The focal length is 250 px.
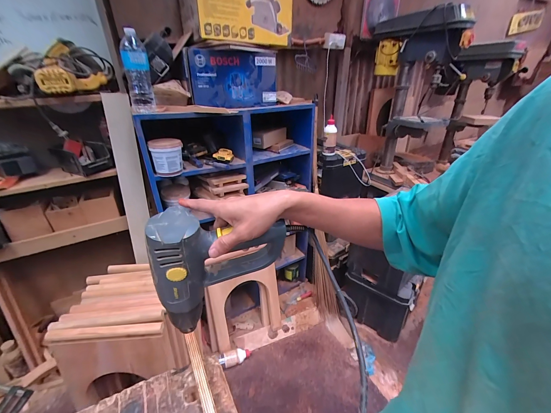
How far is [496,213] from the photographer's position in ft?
0.733

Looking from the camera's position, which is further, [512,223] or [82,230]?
[82,230]

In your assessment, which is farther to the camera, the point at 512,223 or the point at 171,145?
the point at 171,145

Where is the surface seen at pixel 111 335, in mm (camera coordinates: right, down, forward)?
(-556, 439, 850)

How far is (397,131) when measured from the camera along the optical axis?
1549 millimetres

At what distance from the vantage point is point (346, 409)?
1.136 meters

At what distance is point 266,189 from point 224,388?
3.534 feet

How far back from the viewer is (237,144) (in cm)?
118.9

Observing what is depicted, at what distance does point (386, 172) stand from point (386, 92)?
1.980 ft

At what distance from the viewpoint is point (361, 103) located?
1.841 m

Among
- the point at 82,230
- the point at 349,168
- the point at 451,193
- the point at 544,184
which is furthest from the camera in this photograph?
the point at 349,168

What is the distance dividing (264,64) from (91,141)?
805 millimetres

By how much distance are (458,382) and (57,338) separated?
3.636 feet

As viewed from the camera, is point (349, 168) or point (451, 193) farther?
point (349, 168)

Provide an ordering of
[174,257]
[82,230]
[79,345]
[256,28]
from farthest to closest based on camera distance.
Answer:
1. [82,230]
2. [256,28]
3. [79,345]
4. [174,257]

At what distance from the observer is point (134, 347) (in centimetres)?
87.1

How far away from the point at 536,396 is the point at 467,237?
0.130m

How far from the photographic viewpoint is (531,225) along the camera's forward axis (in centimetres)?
18.8

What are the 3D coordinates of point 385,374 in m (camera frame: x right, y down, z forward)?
(0.578, 0.887, 1.318)

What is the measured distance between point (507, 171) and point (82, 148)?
1321mm

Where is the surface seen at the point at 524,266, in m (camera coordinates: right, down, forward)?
(0.183, 0.044, 0.185)

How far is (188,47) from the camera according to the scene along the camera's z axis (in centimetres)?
93.7

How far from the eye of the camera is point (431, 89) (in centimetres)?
134.8
